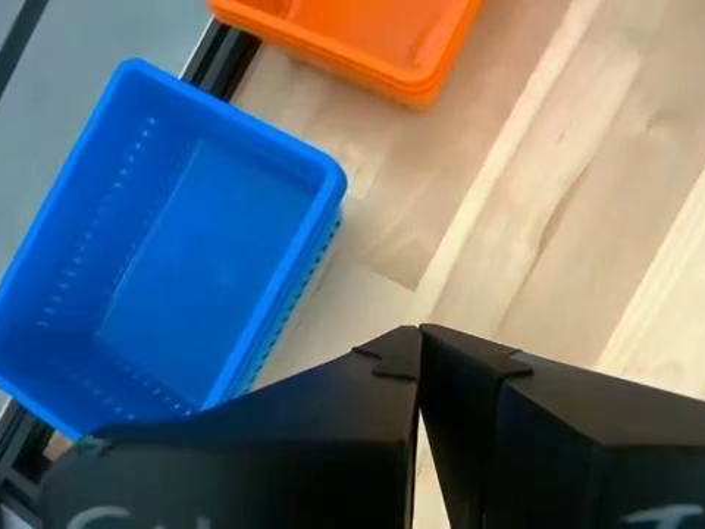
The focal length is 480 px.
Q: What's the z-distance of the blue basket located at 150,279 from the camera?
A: Depth: 28.1 cm.
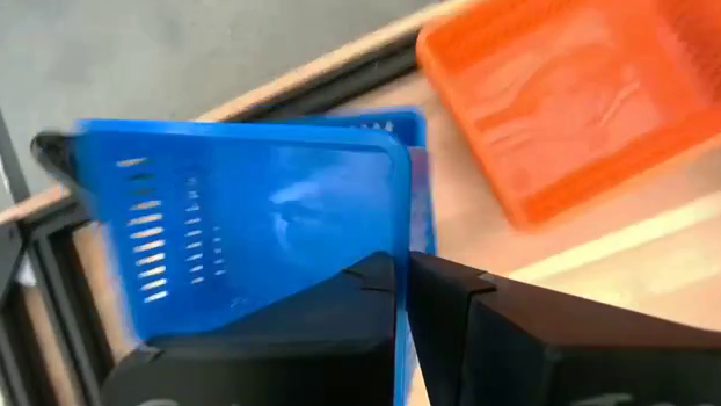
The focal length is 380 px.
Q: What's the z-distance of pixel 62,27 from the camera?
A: Depth: 101.8 cm.
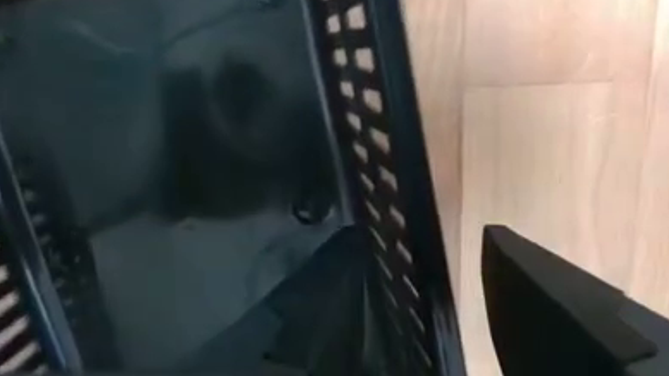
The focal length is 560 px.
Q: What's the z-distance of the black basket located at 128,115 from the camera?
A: Depth: 14.0 cm.
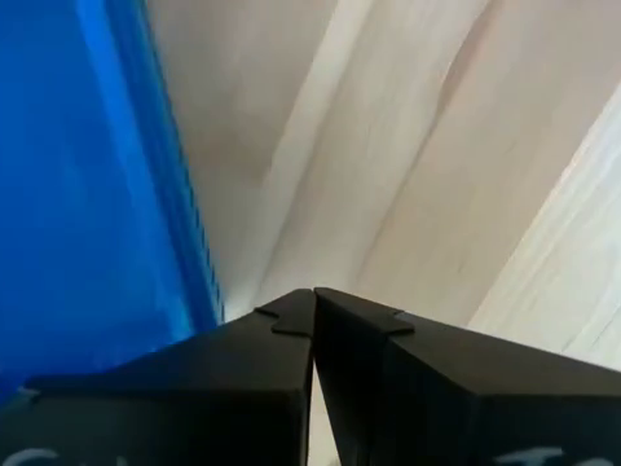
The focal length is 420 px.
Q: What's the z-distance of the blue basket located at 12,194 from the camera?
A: Depth: 15.5 cm.
